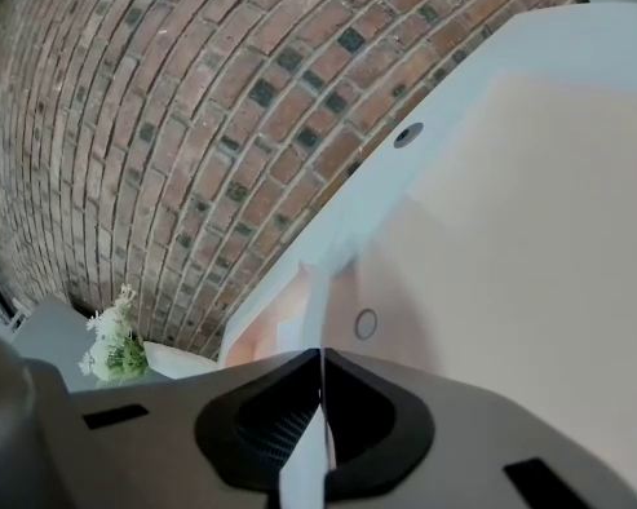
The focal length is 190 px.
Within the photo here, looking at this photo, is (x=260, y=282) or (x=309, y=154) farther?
(x=260, y=282)

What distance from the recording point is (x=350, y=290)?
0.700 feet

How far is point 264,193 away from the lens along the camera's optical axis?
404mm

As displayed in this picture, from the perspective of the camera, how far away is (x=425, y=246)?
6.27 inches

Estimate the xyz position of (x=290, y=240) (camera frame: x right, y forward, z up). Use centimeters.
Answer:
(-7.0, 47.8, 3.4)

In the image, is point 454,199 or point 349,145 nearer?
point 454,199

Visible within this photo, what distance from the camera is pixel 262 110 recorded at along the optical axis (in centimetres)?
30.9

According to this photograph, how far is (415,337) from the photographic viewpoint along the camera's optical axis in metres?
0.126

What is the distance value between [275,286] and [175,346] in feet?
2.445

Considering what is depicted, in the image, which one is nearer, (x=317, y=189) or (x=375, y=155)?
(x=375, y=155)

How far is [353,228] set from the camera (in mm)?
279

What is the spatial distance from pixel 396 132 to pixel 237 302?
62.3 cm

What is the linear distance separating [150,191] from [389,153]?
51.5 centimetres

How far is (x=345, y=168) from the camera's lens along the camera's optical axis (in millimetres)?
389

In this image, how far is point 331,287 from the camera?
0.798 ft

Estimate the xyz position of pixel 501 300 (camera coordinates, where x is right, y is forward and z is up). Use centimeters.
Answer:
(11.1, 9.0, -2.8)

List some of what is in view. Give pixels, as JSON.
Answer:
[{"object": "brick wall", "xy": [168, 87]}, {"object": "folder", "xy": [556, 230]}]

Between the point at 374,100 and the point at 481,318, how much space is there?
1.317ft
